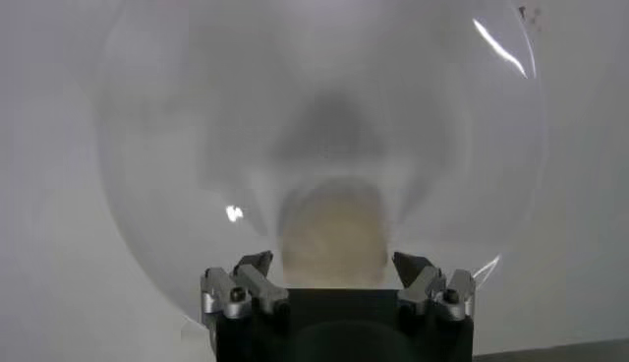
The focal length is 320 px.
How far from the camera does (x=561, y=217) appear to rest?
28.1 cm

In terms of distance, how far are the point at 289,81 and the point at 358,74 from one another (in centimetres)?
5.2

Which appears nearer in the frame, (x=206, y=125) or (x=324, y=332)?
(x=324, y=332)

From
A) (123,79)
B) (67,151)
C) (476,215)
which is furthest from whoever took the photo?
(476,215)

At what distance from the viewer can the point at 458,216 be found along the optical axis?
0.871 ft

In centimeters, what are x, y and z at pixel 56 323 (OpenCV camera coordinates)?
(-20.1, 10.8, 24.5)

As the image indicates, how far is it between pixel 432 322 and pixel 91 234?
0.796 ft

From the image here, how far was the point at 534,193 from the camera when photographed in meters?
0.27

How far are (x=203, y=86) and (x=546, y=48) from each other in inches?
10.73

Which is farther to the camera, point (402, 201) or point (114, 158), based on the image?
point (402, 201)

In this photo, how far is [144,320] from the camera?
253 mm

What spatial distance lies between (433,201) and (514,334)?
5.98 inches

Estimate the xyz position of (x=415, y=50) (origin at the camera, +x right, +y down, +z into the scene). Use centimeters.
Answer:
(7.3, -9.9, 24.2)

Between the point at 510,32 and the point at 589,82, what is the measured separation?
0.10 meters

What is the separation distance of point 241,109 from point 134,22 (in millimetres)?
85

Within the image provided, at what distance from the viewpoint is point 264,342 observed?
130 mm

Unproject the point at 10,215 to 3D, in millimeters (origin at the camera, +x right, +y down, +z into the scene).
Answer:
(-223, 24, 232)

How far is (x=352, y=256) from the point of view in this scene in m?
0.25

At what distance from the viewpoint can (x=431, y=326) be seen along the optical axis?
0.467 ft

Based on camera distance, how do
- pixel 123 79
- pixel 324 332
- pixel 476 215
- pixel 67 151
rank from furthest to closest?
1. pixel 476 215
2. pixel 67 151
3. pixel 123 79
4. pixel 324 332

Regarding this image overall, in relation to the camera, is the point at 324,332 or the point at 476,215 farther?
the point at 476,215

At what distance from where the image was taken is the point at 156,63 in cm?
21.6

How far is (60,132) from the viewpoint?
229 millimetres
